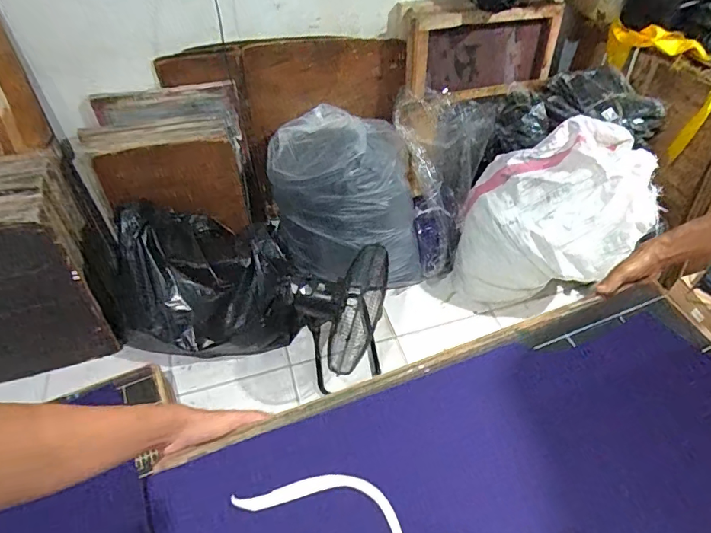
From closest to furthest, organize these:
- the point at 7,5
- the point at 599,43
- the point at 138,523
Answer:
the point at 138,523
the point at 7,5
the point at 599,43

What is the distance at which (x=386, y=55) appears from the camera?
1.78m

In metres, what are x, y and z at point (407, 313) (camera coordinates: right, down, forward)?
(0.218, 0.195, 1.930)

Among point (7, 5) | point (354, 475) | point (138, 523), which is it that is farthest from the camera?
point (7, 5)

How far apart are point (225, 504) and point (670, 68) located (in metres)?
1.96

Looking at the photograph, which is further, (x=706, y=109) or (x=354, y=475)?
(x=706, y=109)

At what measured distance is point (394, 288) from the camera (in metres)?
1.94

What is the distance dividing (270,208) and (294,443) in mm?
1658

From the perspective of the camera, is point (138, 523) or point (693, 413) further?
point (138, 523)

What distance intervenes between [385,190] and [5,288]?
123.8 centimetres

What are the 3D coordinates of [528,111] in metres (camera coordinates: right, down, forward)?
(0.663, -0.594, 1.747)

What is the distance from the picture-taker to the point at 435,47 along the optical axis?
1.76 m

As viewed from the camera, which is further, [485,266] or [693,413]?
[485,266]

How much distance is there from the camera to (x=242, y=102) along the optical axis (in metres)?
1.76

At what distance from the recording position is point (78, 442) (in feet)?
1.58

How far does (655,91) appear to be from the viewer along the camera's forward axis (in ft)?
5.61

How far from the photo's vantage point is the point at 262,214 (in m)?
2.16

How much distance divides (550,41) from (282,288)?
56.45 inches

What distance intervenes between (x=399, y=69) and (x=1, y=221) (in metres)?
1.42

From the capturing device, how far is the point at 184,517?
21.00 inches

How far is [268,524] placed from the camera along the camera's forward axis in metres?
0.54

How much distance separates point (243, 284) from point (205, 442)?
1.02 metres

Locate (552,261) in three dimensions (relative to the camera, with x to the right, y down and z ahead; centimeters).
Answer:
(69.1, -1.8, 159.1)
